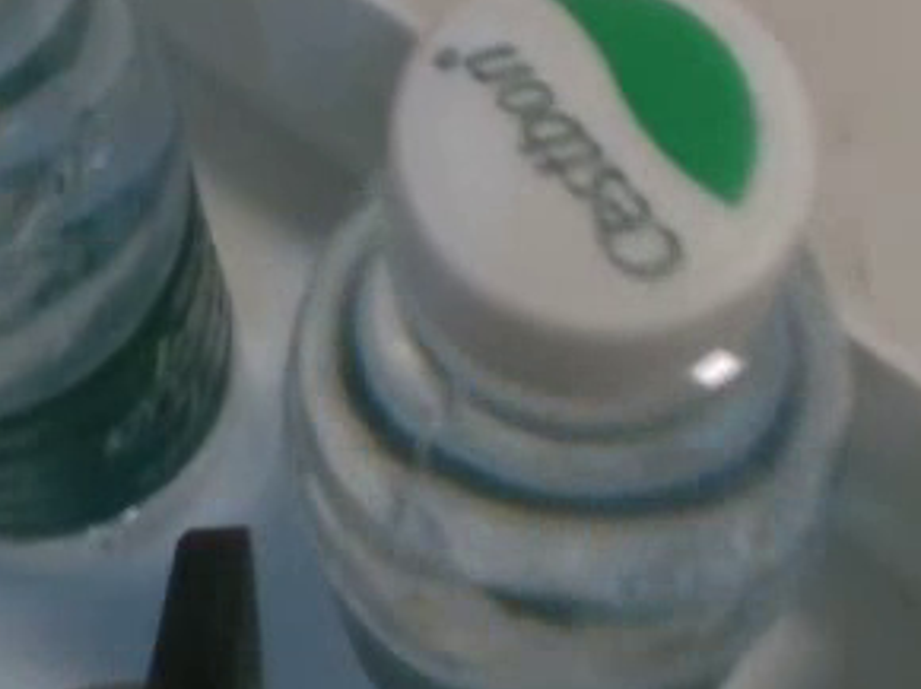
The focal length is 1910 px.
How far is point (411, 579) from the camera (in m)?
0.197
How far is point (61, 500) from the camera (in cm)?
27.4
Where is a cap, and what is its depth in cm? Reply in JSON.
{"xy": [605, 163], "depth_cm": 15.3}
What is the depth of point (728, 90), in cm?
15.5
